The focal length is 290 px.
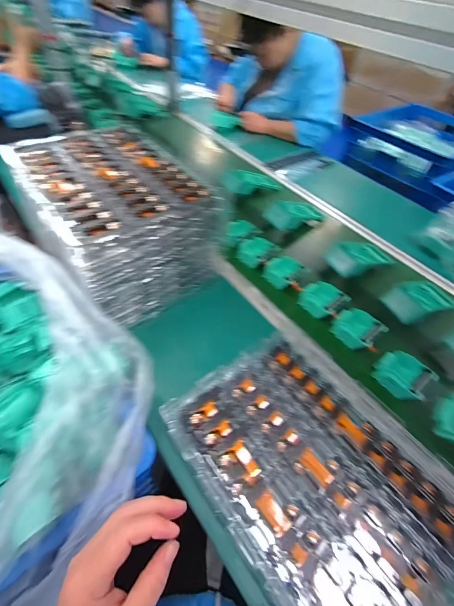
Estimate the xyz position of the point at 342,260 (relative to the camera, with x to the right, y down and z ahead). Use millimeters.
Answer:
(294, -109, 747)

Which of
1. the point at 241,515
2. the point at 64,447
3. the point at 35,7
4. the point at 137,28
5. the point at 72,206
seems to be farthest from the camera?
the point at 137,28

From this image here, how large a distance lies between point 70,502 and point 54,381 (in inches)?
5.46

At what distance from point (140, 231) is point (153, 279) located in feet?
0.346

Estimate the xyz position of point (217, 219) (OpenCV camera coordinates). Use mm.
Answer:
(-18, -152, 536)

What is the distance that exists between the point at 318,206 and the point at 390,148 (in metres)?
0.839

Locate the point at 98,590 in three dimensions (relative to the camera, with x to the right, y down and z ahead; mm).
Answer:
(-91, 203, 208)

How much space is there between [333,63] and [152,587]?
153.4 centimetres

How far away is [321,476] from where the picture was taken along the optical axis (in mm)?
406

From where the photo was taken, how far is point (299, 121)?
1282 mm

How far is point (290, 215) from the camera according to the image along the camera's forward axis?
0.804m

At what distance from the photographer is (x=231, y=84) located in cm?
140.4

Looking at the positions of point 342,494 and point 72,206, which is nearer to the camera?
point 342,494

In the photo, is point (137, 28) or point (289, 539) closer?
point (289, 539)

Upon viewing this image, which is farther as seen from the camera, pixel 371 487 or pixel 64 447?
pixel 371 487

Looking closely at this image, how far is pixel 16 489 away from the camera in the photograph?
312 millimetres

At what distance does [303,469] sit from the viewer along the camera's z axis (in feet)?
1.302

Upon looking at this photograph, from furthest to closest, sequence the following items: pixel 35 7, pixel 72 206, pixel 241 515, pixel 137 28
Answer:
pixel 137 28
pixel 35 7
pixel 72 206
pixel 241 515

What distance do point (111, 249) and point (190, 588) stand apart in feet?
1.664

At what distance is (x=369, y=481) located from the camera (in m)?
0.392

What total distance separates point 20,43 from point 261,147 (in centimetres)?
97.6

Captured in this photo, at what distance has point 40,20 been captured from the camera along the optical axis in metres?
1.016

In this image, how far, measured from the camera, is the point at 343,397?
0.482 meters
